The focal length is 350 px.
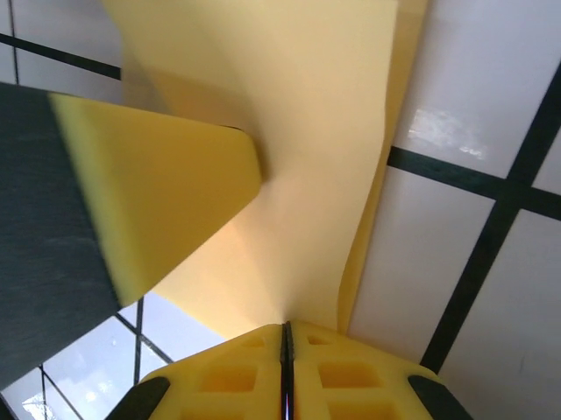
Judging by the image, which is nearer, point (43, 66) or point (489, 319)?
point (489, 319)

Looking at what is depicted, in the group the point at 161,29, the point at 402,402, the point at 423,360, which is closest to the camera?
the point at 402,402

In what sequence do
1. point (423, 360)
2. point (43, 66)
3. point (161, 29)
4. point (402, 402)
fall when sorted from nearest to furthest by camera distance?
point (402, 402), point (423, 360), point (161, 29), point (43, 66)

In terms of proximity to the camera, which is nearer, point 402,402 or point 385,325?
point 402,402

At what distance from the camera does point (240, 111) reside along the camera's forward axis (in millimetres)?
89

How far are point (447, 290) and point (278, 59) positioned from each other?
0.062 metres

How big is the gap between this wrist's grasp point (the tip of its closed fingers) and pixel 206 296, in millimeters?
34

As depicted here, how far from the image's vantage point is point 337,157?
2.98 inches

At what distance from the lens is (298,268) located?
0.292ft

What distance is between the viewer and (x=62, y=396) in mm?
218

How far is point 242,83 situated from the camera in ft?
0.283

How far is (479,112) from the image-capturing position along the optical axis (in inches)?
2.36

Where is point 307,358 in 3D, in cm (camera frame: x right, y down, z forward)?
(0.5, 2.9, 6.9)

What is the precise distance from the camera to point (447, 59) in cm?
6.1

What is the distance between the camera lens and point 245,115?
8.8cm

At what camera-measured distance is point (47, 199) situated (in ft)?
0.173

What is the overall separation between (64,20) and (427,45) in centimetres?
13.2

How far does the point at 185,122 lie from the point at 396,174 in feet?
0.141

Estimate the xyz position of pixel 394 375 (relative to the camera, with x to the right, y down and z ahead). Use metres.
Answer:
(0.021, 0.029, 0.062)

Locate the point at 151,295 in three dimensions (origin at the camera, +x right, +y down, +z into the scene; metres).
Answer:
(-0.049, 0.031, 0.132)

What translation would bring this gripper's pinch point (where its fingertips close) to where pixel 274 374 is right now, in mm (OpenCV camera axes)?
(-3, -5, -29)

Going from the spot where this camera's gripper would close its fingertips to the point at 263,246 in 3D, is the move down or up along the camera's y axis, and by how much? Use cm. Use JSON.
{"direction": "up", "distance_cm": 2.6}

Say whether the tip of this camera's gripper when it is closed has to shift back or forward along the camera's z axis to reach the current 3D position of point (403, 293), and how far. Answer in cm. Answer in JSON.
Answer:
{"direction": "back", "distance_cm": 1.8}

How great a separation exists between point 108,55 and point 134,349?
11.8 cm

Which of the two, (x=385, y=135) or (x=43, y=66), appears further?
(x=43, y=66)

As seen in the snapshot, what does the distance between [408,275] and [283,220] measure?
0.106 feet

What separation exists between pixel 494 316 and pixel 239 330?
0.070 m
